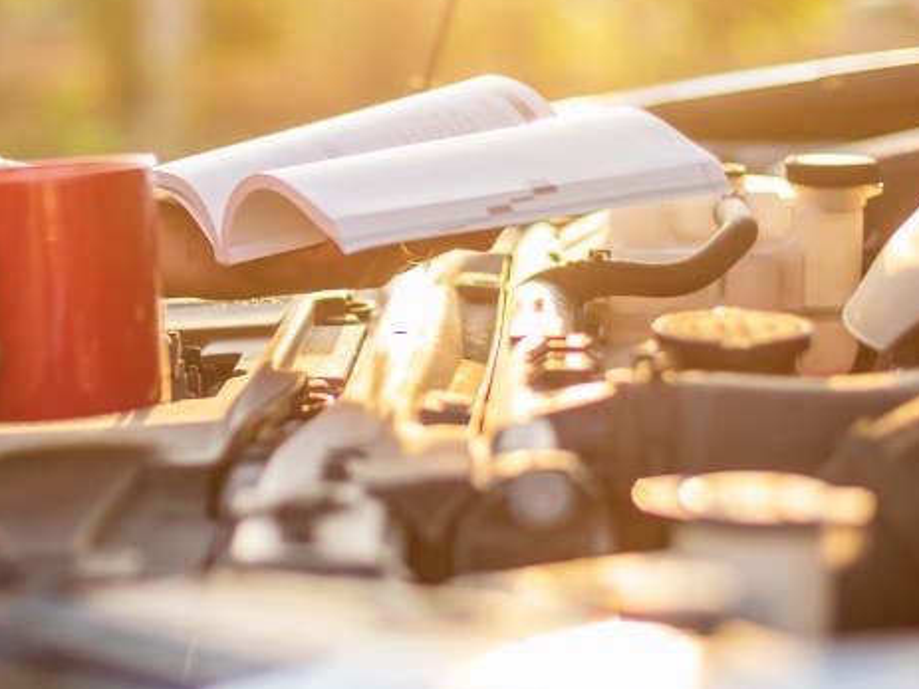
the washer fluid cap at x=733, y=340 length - 59 millimetres
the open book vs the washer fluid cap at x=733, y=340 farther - The open book
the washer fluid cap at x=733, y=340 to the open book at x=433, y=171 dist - 207 millimetres
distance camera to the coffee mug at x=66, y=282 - 996 millimetres
